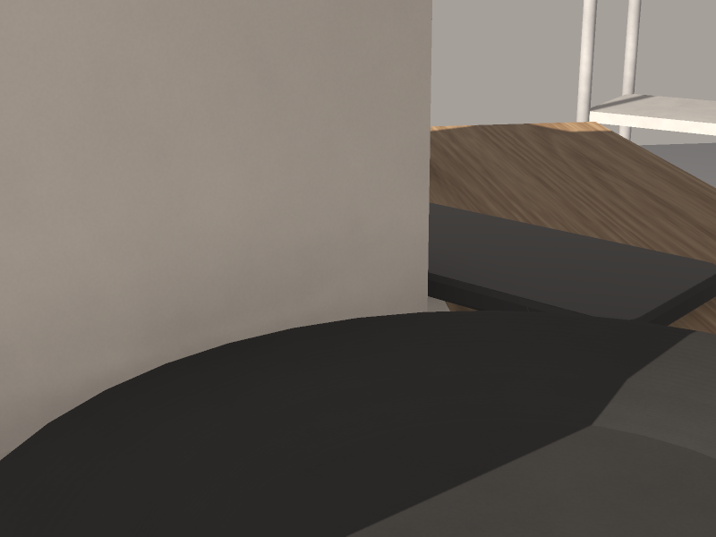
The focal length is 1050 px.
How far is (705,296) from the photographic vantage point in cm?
33.9

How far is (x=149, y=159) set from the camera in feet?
0.838

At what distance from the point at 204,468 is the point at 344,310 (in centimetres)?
9.2

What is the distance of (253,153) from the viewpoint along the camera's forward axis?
274 mm

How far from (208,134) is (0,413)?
0.084 meters

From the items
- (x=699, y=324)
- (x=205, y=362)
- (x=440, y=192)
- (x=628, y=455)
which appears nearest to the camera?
(x=628, y=455)

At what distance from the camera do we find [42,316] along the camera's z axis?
24.8cm

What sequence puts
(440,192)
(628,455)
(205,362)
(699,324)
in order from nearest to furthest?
(628,455) < (205,362) < (699,324) < (440,192)

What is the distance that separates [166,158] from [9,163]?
39 mm

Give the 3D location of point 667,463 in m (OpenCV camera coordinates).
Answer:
(0.069, 0.044, 0.235)

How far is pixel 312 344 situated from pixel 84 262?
6.4 cm

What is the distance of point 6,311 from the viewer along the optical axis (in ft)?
0.793

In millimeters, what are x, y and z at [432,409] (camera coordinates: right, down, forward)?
(18, 35, 258)

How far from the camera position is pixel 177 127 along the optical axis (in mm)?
258

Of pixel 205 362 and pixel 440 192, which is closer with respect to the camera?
pixel 205 362

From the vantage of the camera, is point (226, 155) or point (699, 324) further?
point (699, 324)

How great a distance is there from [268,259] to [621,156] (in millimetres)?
322

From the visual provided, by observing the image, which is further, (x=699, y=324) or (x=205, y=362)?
(x=699, y=324)

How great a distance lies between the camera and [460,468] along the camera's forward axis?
23.4 cm

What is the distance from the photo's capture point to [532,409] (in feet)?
0.849

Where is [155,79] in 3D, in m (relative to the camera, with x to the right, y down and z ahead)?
(-0.048, -0.045, 0.251)

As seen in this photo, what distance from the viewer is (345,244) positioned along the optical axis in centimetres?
30.2

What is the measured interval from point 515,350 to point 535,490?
0.060 m
